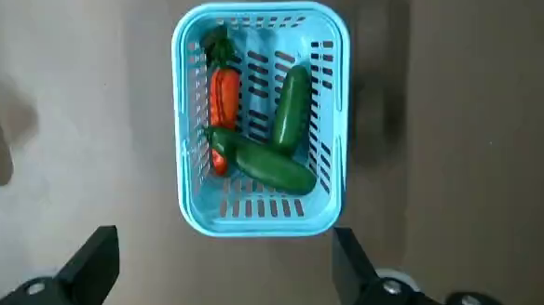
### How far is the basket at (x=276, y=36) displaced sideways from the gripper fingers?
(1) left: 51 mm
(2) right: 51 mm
2

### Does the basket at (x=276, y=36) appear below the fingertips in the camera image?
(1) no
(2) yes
1

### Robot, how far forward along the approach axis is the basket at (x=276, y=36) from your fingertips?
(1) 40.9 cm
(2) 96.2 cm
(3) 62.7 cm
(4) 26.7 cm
1

